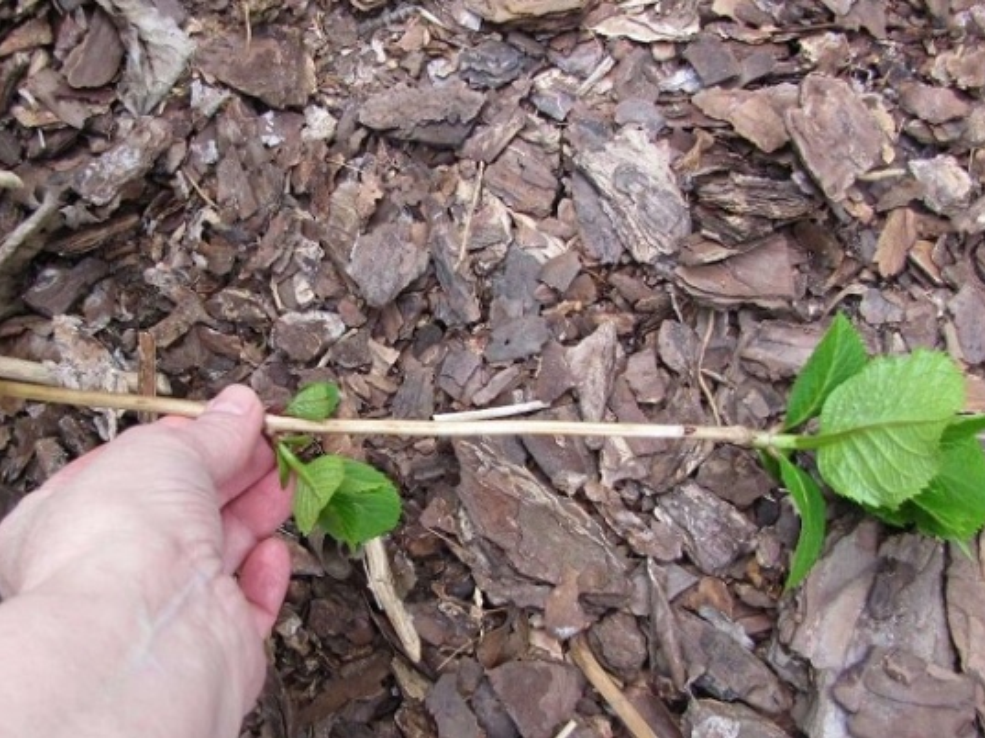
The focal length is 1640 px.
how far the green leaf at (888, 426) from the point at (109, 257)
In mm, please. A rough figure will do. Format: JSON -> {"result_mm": 357}
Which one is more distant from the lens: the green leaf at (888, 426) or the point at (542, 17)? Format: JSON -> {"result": "point at (542, 17)"}
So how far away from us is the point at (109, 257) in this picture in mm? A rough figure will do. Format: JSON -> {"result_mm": 768}
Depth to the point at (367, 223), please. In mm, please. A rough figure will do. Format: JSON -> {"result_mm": 765}
